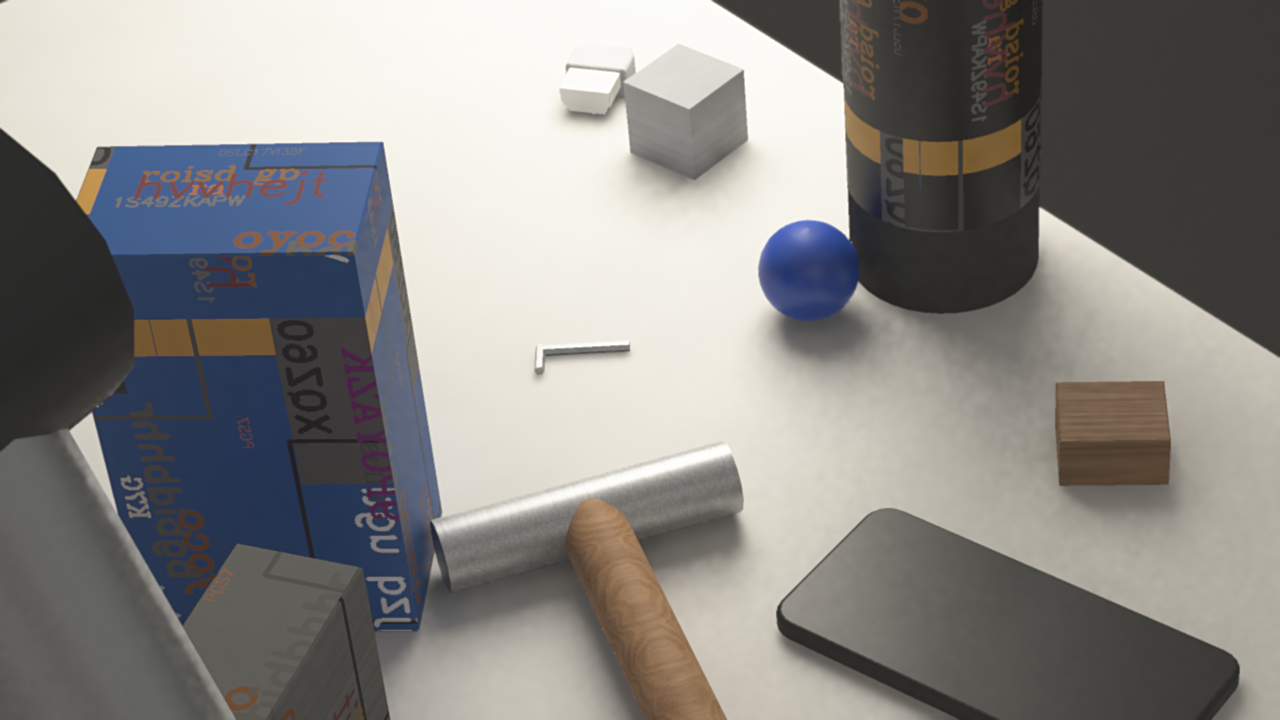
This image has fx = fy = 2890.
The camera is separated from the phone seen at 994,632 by 39 inches.
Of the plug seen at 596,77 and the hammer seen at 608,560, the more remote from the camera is the plug.
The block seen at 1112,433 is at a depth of 41 inches.
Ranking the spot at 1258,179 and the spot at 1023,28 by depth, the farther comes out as the spot at 1258,179.
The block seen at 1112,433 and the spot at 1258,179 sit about 52 inches from each other.
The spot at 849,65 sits 43 inches from the camera.
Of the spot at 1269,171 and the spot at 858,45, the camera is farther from the spot at 1269,171.
